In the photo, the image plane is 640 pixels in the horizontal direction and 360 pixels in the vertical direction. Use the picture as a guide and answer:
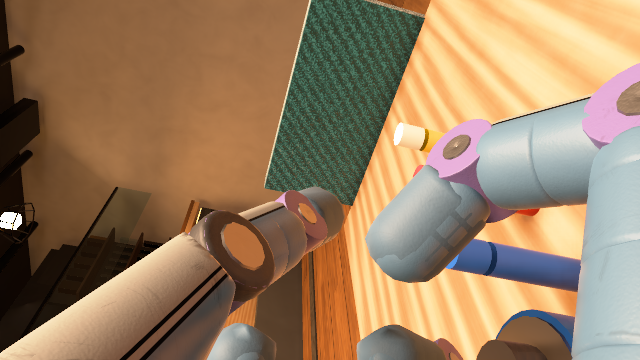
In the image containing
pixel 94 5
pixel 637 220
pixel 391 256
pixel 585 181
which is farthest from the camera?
pixel 94 5

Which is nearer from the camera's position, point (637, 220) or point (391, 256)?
point (637, 220)

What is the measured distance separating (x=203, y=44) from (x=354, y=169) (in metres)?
4.68

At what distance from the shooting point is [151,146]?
19.471ft

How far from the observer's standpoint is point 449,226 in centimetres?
10.6

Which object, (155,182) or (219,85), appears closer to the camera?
(219,85)

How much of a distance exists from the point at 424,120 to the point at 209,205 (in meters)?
6.01

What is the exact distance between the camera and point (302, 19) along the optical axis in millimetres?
5130

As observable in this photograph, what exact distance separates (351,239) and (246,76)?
15.444 feet

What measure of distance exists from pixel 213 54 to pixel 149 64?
801mm

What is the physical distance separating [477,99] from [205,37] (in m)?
5.09

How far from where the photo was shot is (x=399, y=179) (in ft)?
2.83

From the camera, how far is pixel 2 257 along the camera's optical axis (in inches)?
221.32

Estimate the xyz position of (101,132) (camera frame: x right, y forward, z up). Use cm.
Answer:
(-291.1, 579.0, 63.3)

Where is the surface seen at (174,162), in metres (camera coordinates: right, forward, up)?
(-2.037, 6.085, 0.245)

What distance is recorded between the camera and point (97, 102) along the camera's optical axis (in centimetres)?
556.5

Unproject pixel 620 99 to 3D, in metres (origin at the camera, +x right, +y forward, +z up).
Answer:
(0.055, 0.079, 0.015)

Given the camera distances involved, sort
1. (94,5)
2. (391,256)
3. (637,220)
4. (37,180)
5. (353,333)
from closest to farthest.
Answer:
(637,220) → (391,256) → (353,333) → (94,5) → (37,180)

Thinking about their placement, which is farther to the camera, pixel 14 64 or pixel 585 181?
pixel 14 64

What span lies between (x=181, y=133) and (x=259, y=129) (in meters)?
1.05

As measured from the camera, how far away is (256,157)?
240.18 inches

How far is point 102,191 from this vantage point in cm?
628.8

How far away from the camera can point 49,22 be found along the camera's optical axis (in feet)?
16.48
